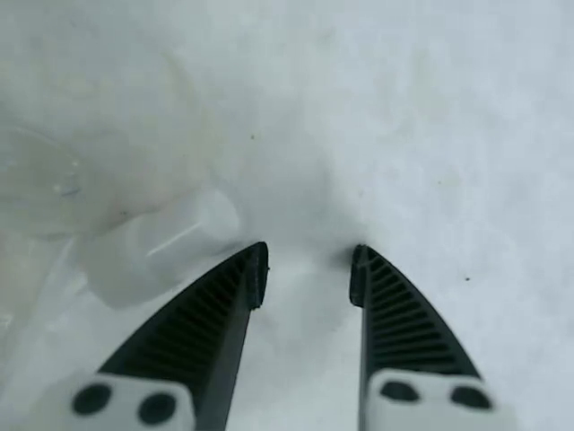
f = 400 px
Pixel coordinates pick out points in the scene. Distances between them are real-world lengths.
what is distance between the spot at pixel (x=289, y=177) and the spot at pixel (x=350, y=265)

Taking depth into account, the spot at pixel (x=289, y=177) and the spot at pixel (x=350, y=265) are 3.9 centimetres apart.

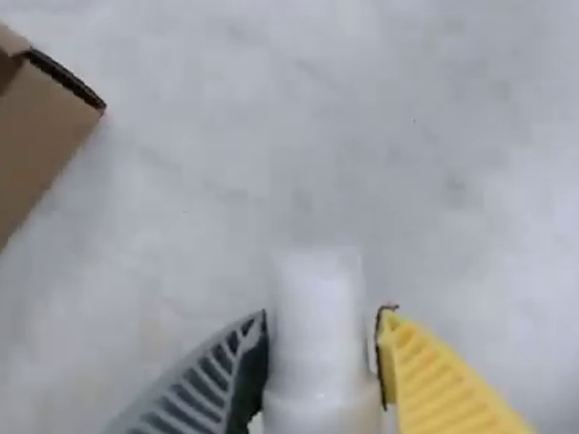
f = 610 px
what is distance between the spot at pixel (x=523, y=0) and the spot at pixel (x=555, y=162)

Taking depth into account, the spot at pixel (x=523, y=0) and the spot at pixel (x=555, y=162) are 5.6 centimetres apart.

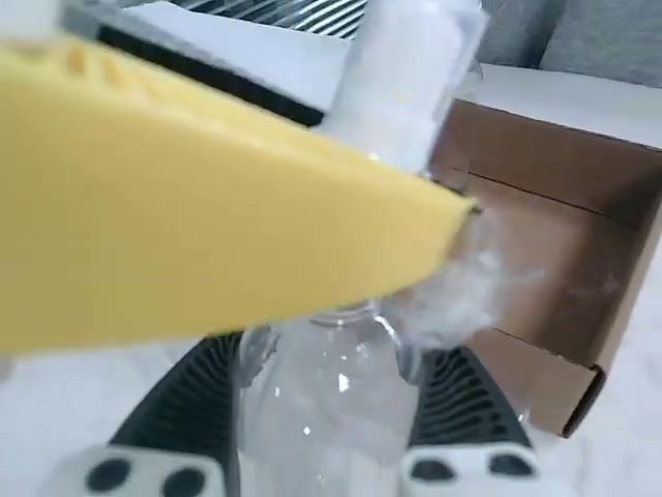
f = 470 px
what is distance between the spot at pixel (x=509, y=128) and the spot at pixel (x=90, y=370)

Taking depth into account, the spot at pixel (x=509, y=128) and the spot at pixel (x=90, y=370) are 27.5 centimetres apart.

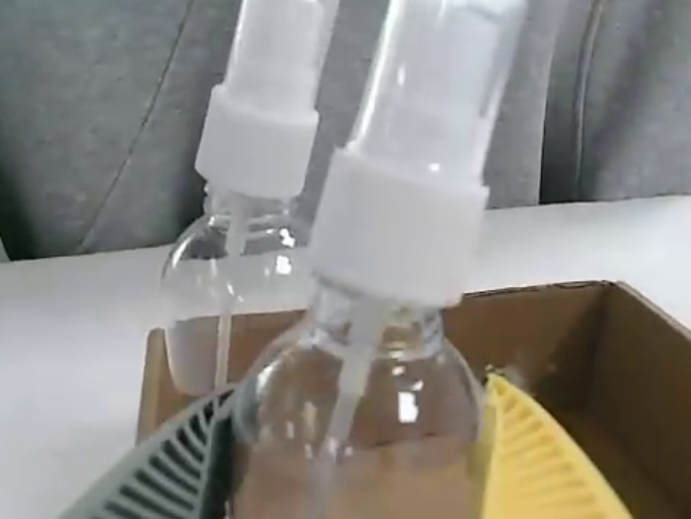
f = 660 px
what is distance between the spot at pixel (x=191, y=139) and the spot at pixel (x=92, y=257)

Taking depth into account, the spot at pixel (x=191, y=139) and the spot at pixel (x=92, y=257) are 8.4 centimetres apart.

